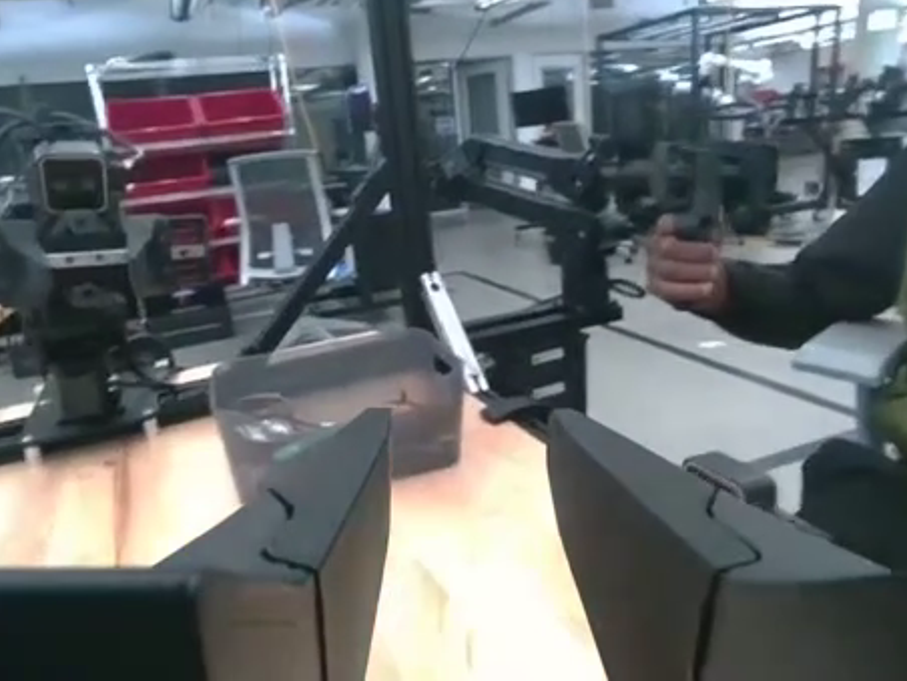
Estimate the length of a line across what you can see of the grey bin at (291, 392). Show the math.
True size ≈ 18.6 cm
Opposite edges: (219, 430), (463, 392)
Apparent size = √((463 − 219)² + (430 − 392)²) = 247 px
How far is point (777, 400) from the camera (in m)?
2.450
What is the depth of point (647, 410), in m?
2.501
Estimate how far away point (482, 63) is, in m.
4.750
